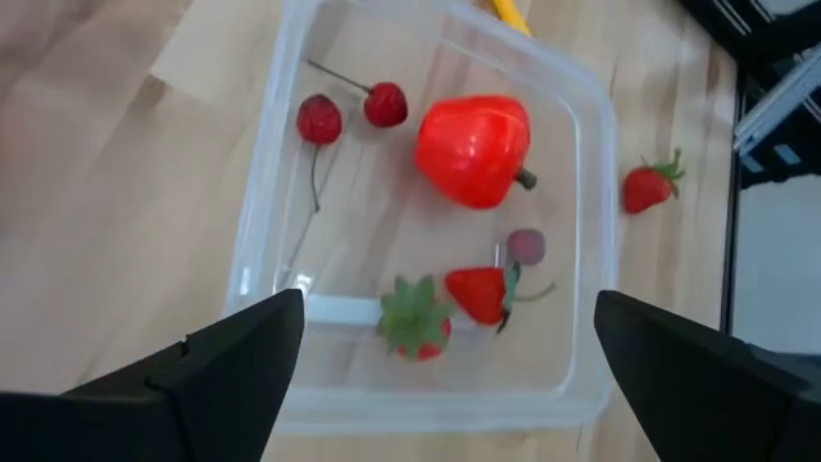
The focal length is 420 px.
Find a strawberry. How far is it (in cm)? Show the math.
Pixel: (651, 180)
Edge pixels: (645, 165), (662, 202)
Size in pixels = √((662 − 645)² + (202 − 165)²) = 41 px
True size ≈ 3.0 cm
Depth = focal length × true size ÷ size in pixels = 420 × 3.0 ÷ 41 = 30.7 cm
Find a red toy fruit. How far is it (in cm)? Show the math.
Pixel: (475, 132)
Edge pixels: (466, 98), (480, 209)
Size in pixels = √((480 − 466)² + (209 − 98)²) = 112 px
True size ≈ 5.5 cm
Depth = focal length × true size ÷ size in pixels = 420 × 5.5 ÷ 112 = 20.6 cm
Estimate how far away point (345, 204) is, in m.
0.210
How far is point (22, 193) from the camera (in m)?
0.152
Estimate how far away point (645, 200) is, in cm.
30.6
